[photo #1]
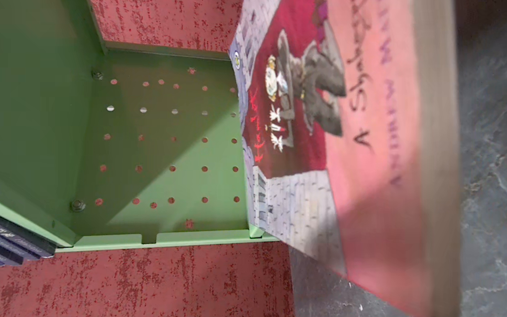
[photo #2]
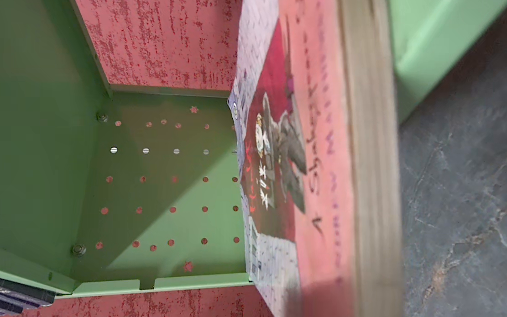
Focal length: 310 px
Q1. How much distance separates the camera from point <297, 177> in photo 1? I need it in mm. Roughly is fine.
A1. The camera is 123 millimeters from point <297, 177> in photo 1.

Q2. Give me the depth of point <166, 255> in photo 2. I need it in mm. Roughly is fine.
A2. I'd say 284 millimeters.

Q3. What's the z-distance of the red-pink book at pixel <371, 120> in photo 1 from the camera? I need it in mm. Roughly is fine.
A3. Somewhere near 67 millimeters.

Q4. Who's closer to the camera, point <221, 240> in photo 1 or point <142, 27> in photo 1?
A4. Point <221, 240> in photo 1 sits closer.

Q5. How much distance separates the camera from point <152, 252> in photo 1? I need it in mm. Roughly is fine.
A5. Roughly 603 millimeters from the viewpoint.

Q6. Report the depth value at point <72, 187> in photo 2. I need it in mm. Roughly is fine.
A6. The depth is 276 millimeters.

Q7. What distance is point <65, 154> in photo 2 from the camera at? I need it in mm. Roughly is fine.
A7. Depth: 266 millimeters.

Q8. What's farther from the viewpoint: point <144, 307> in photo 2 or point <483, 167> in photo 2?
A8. That would be point <144, 307> in photo 2.

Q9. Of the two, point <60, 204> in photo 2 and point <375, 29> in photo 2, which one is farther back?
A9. Point <60, 204> in photo 2, I'd say.

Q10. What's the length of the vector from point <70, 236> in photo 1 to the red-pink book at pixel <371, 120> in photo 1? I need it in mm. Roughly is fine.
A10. Approximately 252 millimeters.

